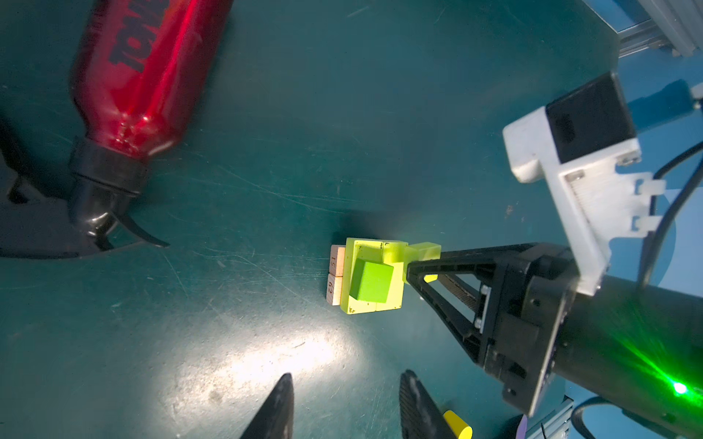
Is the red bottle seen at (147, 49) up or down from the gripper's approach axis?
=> Up
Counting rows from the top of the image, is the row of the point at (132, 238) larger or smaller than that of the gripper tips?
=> Smaller
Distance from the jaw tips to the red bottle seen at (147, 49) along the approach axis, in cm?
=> 8.0 cm
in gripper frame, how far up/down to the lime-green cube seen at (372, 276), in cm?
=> Down by 2.8 cm
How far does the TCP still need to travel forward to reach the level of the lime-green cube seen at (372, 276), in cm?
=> 10.5 cm
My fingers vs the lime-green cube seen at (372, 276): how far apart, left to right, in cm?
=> Right by 2.3 cm
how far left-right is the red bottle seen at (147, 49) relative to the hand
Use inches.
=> Left by 3.6 in
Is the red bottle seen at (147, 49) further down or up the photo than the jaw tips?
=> Up
